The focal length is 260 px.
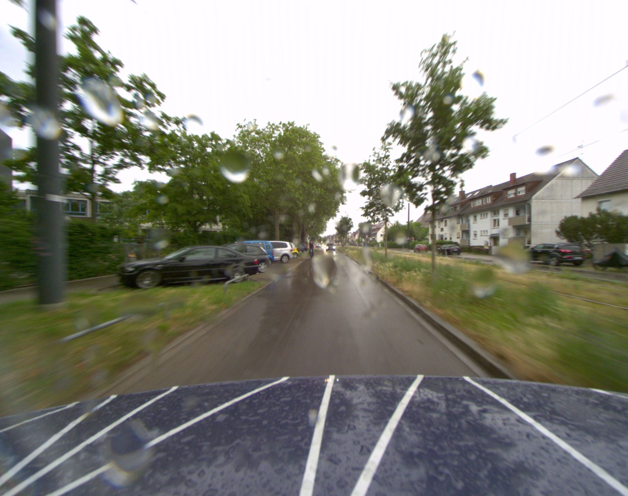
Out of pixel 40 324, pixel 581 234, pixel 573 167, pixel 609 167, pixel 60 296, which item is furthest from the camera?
pixel 573 167

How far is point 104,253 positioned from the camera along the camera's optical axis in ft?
36.9

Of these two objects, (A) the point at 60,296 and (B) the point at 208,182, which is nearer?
(A) the point at 60,296

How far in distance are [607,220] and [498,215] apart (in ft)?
68.5

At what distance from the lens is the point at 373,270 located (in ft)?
36.4

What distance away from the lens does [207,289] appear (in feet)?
30.7

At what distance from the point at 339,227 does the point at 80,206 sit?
1740 inches

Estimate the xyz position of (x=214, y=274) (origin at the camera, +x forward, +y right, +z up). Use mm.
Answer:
(9396, -3415, -917)

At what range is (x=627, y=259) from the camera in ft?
43.3

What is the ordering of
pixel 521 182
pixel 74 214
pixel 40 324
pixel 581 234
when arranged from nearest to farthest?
pixel 40 324, pixel 581 234, pixel 521 182, pixel 74 214

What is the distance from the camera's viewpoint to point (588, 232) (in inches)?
720

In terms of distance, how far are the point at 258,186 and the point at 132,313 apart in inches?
792

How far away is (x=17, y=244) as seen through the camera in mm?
8287

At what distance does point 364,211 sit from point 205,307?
9.79 metres

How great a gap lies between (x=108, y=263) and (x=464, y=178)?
44.8 ft

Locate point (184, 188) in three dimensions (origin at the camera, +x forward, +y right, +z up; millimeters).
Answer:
(17479, -8273, 3855)

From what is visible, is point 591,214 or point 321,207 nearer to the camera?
point 591,214

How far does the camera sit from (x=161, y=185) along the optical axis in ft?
56.3

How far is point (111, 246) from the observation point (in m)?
12.0

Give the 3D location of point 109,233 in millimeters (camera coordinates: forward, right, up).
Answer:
(11444, -8345, 607)

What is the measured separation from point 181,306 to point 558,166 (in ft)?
148

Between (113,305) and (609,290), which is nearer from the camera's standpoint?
(113,305)

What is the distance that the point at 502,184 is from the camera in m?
43.3
